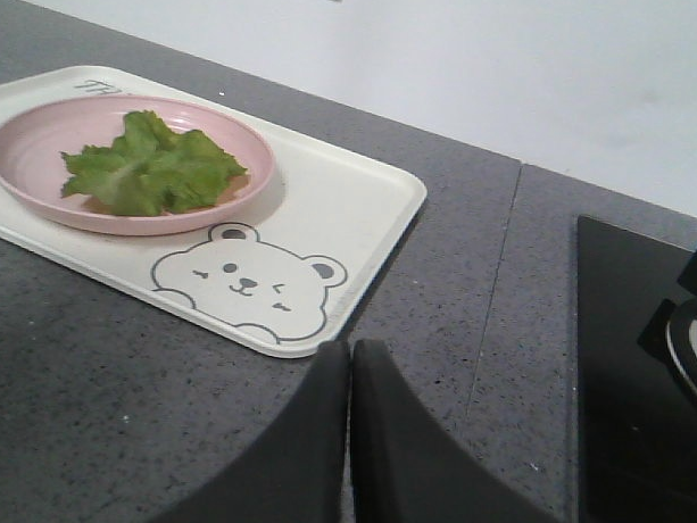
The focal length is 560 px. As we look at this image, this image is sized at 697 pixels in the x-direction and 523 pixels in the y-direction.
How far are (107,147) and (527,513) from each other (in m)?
0.449

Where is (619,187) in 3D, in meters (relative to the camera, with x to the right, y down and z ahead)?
(0.298, -0.082, 0.621)

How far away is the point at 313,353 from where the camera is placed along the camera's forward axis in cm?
32.2

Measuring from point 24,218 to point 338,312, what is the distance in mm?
211

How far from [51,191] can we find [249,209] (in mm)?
135

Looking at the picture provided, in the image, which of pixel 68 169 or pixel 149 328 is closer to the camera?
pixel 149 328

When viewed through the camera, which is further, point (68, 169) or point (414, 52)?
point (414, 52)

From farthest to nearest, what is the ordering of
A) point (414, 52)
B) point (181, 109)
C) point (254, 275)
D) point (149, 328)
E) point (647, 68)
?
point (414, 52), point (647, 68), point (181, 109), point (254, 275), point (149, 328)

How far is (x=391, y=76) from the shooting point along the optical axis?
640 millimetres

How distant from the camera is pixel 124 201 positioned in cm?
35.2

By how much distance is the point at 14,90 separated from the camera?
504mm

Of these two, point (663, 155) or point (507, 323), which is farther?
point (663, 155)

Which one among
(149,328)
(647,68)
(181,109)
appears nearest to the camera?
(149,328)

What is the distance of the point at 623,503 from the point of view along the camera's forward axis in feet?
0.923

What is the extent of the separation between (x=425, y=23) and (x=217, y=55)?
0.264 m

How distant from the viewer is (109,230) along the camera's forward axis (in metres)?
0.357

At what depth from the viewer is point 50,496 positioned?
231 mm

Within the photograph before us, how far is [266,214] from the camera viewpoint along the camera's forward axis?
1.422ft

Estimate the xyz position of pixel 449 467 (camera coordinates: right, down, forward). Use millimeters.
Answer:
(13, 26, 74)

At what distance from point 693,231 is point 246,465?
0.626 metres

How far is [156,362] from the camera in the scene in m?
0.297

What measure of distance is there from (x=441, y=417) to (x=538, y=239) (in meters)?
0.245

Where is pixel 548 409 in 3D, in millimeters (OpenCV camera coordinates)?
(115, 86, 330)
